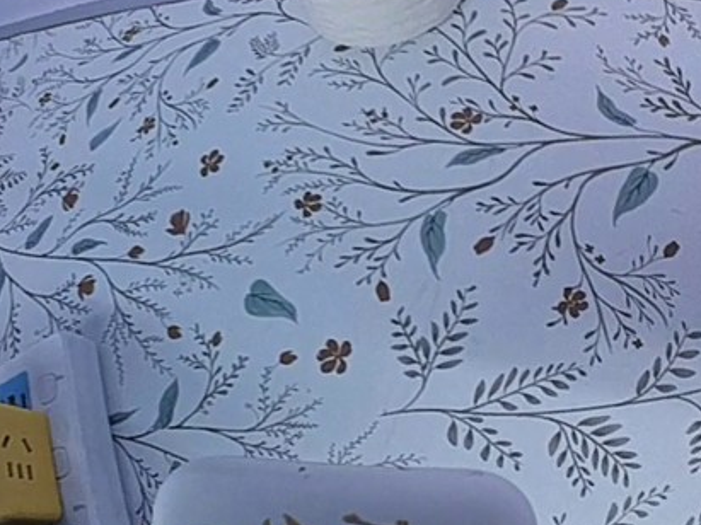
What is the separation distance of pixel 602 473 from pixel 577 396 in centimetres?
3.3

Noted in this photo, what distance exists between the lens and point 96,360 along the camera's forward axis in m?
0.300

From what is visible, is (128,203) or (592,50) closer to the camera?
(592,50)

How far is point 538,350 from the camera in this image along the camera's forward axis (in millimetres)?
231

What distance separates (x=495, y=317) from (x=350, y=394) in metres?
0.071

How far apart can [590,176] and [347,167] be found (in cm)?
12.0

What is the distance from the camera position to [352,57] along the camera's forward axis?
1.053 feet

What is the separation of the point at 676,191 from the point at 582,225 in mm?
48

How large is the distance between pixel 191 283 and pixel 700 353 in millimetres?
248

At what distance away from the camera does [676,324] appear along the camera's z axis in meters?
0.214

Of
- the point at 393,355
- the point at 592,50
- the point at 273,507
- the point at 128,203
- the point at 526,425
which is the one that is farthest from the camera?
the point at 128,203

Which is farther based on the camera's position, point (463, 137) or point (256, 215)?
point (256, 215)

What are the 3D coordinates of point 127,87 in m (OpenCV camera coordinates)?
(-0.159, -0.128, 0.385)

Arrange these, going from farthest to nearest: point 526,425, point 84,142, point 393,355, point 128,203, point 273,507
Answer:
point 84,142
point 128,203
point 393,355
point 526,425
point 273,507

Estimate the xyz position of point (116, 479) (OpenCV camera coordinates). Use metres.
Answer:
(-0.120, 0.111, 0.268)

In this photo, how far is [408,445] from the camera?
0.769 feet

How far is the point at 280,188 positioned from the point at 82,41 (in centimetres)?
27.4

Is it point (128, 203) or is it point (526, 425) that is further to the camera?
point (128, 203)

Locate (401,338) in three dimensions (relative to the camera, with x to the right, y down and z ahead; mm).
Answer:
(22, 33, 253)

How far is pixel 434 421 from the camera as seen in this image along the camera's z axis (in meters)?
0.235

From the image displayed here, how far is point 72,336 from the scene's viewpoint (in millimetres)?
290

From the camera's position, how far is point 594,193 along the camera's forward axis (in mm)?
246

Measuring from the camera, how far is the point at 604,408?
21.3cm
